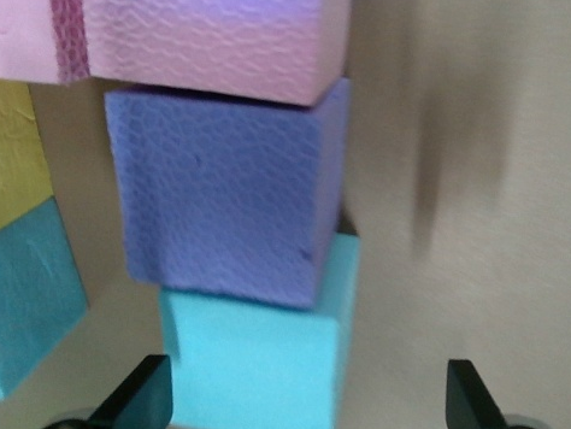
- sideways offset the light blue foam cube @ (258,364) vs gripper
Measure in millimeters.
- 17 mm left
